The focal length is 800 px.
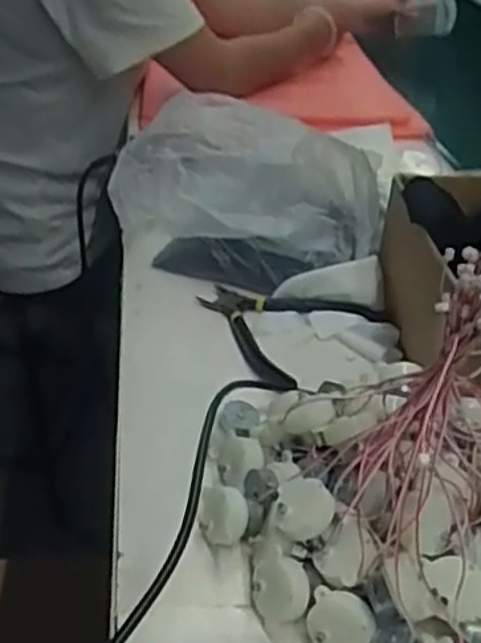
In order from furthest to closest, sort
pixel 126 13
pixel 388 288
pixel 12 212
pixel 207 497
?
1. pixel 12 212
2. pixel 126 13
3. pixel 388 288
4. pixel 207 497

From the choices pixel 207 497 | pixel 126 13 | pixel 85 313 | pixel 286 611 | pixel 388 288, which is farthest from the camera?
pixel 85 313

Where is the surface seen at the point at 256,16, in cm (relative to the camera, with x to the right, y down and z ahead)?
(2.1, -43.4, 118.0)

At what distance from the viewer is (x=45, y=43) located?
974 mm

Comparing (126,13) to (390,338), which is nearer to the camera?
(390,338)

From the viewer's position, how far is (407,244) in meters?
0.581

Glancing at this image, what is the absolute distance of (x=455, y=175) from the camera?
2.158 ft

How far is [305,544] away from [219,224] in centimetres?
31.5

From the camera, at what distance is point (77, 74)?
3.226ft

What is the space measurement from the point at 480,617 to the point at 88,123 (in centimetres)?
80.0

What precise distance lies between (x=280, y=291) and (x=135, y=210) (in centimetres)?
13.6

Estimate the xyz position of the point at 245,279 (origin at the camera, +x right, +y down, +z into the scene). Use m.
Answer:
(0.004, -0.036, 0.691)

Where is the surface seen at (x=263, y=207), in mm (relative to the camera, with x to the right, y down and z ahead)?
(18, -94, 677)

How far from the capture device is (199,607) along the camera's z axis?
41.3 centimetres

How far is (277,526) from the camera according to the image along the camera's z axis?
412 millimetres

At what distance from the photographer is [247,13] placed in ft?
3.916

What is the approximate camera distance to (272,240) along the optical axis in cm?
67.1

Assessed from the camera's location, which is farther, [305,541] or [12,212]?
[12,212]

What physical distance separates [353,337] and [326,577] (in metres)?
0.269

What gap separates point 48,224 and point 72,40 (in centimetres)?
24.4

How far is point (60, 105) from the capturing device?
1.013 meters

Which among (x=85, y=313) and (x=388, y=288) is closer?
(x=388, y=288)

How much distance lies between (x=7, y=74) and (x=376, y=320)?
0.627 metres
